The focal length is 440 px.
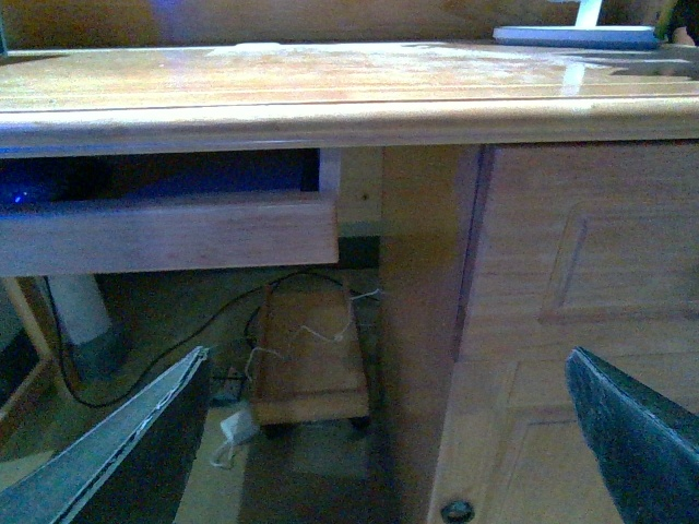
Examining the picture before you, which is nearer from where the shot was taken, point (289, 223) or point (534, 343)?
point (289, 223)

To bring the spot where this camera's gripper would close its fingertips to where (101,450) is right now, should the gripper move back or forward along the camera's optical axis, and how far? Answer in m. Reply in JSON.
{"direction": "back", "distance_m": 0.033}

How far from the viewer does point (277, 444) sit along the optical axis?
988 millimetres

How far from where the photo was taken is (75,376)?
1.13 meters

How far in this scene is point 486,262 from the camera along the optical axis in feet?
1.11

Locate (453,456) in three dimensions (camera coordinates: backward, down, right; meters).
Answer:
(-0.481, 0.211, 0.116)

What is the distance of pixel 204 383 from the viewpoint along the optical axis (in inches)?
3.77

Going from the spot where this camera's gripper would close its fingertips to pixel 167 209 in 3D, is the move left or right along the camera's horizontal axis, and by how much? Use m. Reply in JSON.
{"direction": "left", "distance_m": 0.124}

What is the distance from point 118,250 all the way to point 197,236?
0.177ft

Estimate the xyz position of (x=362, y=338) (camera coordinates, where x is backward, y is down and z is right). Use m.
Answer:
(-1.226, 0.202, 0.034)

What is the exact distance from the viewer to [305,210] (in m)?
0.28

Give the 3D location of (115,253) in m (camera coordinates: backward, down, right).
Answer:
(-0.288, -0.009, -0.156)

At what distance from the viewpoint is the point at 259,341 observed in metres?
1.13

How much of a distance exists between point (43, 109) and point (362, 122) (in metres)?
0.19

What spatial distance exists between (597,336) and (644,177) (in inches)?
5.93

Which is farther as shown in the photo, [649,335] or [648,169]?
[649,335]

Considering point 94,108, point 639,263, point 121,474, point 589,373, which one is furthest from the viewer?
point 639,263

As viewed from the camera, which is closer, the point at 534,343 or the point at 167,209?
the point at 167,209

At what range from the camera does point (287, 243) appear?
0.29 metres

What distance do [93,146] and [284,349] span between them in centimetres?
92.7

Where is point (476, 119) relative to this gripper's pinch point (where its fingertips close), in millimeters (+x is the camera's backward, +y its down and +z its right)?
(-169, -114, 71)

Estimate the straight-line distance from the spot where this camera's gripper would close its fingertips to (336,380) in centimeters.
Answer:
97.6

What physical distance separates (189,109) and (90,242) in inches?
4.40

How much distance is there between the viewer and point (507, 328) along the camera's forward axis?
1.233ft

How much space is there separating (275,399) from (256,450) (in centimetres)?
12.0

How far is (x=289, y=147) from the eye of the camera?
0.881 feet

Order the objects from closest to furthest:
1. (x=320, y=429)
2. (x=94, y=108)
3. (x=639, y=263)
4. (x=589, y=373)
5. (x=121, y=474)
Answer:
1. (x=121, y=474)
2. (x=589, y=373)
3. (x=94, y=108)
4. (x=639, y=263)
5. (x=320, y=429)
